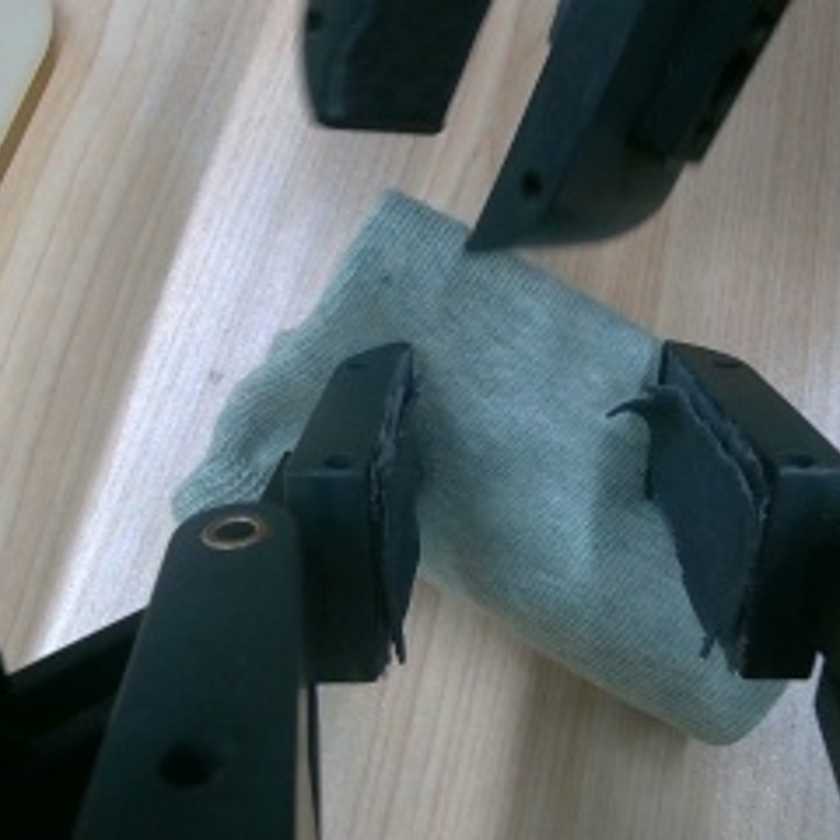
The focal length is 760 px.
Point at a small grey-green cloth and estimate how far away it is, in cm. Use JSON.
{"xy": [547, 544], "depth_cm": 9.6}
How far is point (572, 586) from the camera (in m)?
0.096
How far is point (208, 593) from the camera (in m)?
0.061
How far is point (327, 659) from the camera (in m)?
0.076
